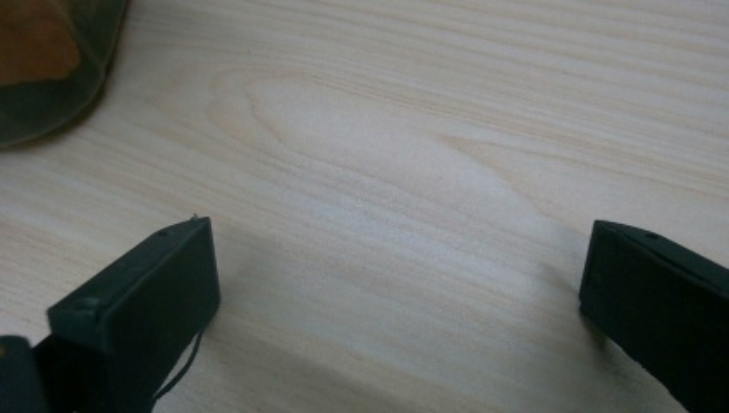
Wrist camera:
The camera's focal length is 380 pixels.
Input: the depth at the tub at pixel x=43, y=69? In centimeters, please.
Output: Approximately 11.9 cm.
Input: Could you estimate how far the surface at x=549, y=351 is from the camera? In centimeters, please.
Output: It's roughly 9.2 cm from the lens.
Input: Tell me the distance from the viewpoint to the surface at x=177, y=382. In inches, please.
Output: About 3.5 in.
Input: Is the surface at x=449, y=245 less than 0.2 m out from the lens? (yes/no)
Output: Yes
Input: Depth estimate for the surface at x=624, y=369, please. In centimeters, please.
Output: Looks like 9.0 cm.
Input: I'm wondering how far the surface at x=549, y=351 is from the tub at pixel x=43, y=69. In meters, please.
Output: ~0.171 m
